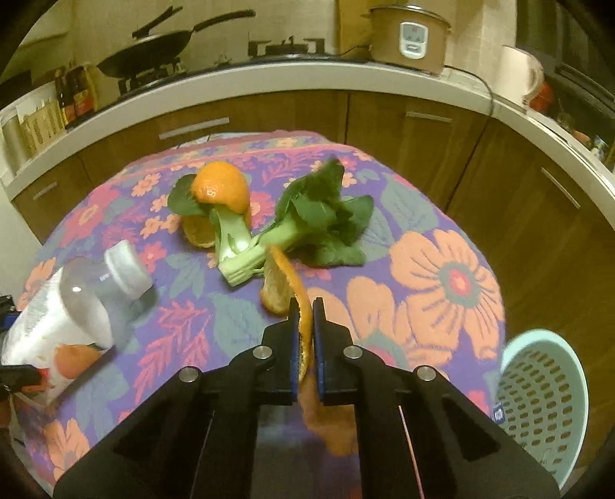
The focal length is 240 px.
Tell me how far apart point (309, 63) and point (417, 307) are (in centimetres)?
40.7

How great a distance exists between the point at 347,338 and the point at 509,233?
2.234ft

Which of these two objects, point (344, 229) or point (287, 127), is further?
point (287, 127)

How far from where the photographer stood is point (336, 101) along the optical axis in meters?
0.38

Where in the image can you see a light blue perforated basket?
(546, 403)

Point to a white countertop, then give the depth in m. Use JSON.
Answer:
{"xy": [308, 77], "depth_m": 0.332}

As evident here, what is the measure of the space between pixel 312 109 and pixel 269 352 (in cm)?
43.5

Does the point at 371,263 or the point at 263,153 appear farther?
the point at 263,153

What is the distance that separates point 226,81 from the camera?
0.31 meters

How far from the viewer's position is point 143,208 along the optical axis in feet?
0.75

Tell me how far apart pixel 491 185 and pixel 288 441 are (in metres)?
0.75

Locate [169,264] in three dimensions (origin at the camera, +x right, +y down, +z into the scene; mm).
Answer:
(-115, 13, 174)

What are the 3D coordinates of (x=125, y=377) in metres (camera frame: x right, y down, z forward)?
(-0.125, 0.089, 0.109)

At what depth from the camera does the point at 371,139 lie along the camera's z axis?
462 mm

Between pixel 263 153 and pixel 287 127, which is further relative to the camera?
pixel 287 127

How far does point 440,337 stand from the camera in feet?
0.41

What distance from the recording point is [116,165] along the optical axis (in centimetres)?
35.1

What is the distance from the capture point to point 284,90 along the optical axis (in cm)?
34.4

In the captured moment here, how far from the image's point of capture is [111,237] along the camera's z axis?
200mm

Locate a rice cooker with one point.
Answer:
(408, 38)
